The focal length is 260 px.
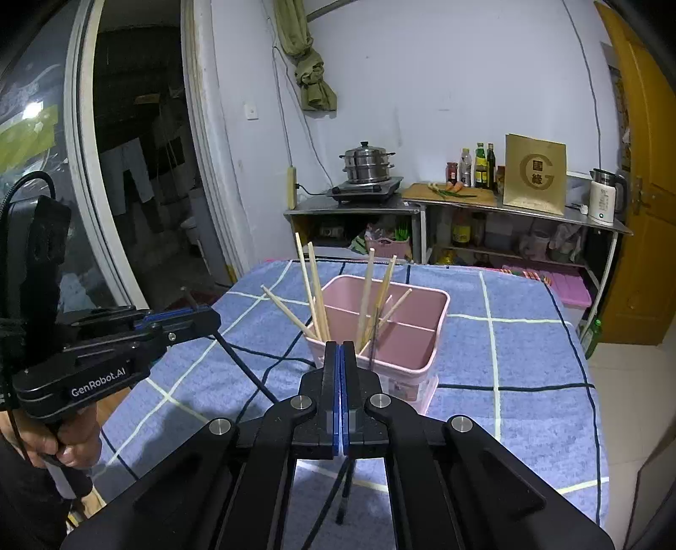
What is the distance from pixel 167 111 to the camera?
195.0 cm

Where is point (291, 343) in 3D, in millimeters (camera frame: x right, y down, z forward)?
(-78, 103, 441)

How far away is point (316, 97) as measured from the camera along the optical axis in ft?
4.324

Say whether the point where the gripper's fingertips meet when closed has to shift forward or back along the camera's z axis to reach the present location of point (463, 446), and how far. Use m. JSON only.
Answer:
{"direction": "back", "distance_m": 0.074}

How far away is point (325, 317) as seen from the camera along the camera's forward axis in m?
0.315

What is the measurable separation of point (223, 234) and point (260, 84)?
854mm

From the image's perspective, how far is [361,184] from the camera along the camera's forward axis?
1.276m

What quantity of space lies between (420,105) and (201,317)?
158.7 centimetres

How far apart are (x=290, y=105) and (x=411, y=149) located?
0.771m

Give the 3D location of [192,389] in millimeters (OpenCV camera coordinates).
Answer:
(-242, 177, 364)

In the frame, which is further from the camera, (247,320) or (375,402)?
(247,320)

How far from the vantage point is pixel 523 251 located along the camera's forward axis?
1171mm

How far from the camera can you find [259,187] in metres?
1.213

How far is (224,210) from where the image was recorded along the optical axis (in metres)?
1.159

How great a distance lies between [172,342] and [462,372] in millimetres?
350

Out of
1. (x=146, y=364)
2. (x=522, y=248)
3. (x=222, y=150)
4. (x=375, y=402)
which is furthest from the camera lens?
(x=522, y=248)

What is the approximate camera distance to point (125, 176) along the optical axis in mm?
1795

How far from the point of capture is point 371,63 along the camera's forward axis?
114.9cm

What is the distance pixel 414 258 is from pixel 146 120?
119.99 inches

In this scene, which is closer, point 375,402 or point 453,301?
point 375,402

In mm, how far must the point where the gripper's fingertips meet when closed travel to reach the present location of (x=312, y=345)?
164

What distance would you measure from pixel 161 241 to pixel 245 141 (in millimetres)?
2424

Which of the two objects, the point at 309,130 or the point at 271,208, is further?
the point at 309,130

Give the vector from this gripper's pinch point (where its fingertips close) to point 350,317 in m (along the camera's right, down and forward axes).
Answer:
(0.015, 0.003, 0.171)

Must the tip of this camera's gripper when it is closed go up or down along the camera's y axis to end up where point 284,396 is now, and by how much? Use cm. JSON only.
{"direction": "down", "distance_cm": 12.2}

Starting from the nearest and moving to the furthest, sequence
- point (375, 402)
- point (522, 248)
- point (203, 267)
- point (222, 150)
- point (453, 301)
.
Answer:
1. point (375, 402)
2. point (453, 301)
3. point (222, 150)
4. point (522, 248)
5. point (203, 267)

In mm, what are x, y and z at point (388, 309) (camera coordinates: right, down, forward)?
(63, 31, 309)
